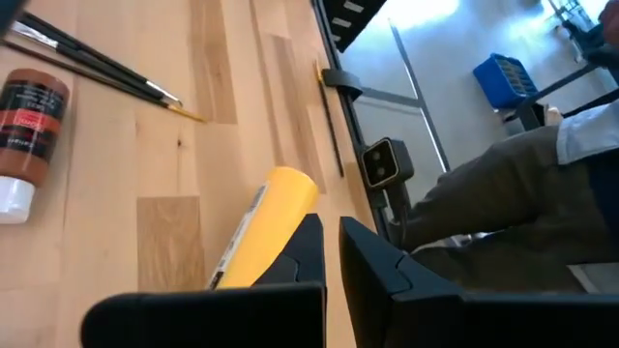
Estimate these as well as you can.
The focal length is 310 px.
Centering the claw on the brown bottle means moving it 191 millimetres left and 38 millimetres up.
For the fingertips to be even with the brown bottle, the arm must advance 112 millimetres.
